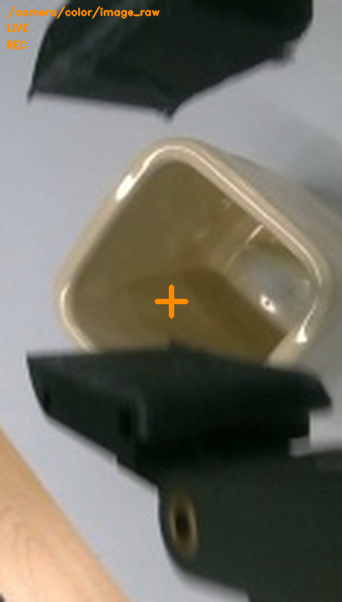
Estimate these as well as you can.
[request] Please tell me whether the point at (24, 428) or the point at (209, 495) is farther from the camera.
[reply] point at (24, 428)
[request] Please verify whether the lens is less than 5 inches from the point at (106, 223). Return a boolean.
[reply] False
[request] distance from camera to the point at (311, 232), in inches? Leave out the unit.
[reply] 7.3
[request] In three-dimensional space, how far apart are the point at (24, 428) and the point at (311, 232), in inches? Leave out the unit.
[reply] 9.6
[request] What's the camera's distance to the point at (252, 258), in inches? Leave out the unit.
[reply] 11.6
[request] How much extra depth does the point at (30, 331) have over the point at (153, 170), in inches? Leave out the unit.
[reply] 6.6
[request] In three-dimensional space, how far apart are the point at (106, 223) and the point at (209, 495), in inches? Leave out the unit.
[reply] 5.7
